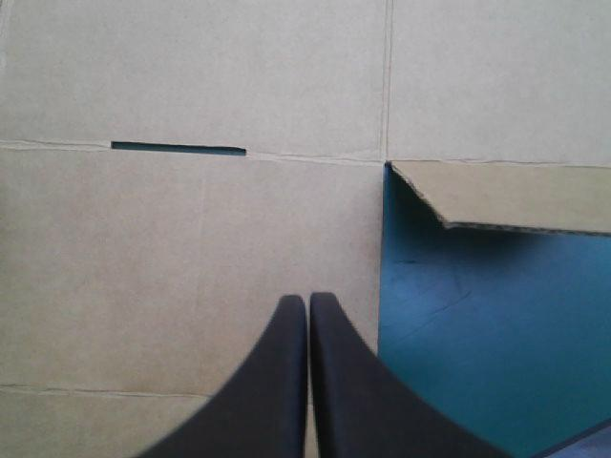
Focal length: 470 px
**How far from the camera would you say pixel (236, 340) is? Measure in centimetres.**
Estimated at 19.2 centimetres.

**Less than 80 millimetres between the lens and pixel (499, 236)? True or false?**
false

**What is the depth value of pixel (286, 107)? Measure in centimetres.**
Its depth is about 20.7 centimetres.

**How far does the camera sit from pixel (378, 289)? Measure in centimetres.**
Close to 19.4 centimetres.

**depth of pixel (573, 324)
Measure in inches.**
7.5 inches or so.

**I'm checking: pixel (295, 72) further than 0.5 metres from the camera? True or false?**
false

